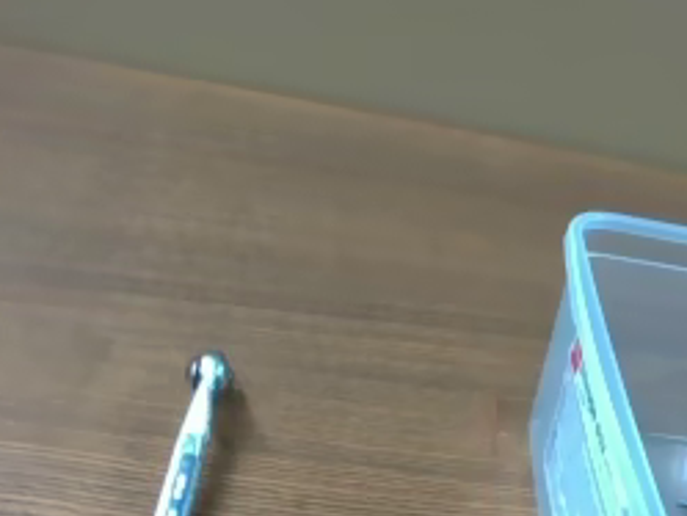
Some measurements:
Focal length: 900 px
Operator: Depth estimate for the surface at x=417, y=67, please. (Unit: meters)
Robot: 0.599 m
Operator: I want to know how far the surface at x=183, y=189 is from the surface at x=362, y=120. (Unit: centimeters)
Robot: 15.7 cm
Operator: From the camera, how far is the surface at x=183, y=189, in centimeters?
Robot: 48.8 cm
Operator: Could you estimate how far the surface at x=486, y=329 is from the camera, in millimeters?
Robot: 422 mm
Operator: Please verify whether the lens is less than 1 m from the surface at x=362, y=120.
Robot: Yep
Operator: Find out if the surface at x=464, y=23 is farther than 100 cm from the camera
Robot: Nope
